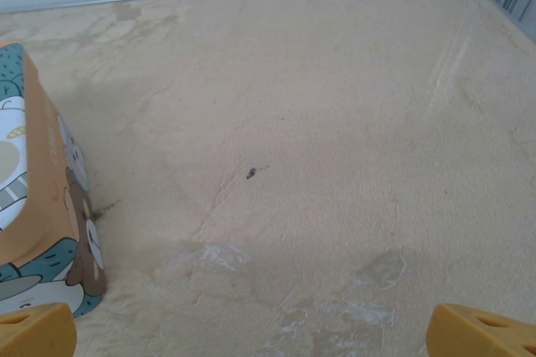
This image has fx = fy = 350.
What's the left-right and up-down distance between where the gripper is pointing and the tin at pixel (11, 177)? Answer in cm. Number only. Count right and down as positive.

-8.2, -2.7

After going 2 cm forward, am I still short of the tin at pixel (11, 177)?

yes

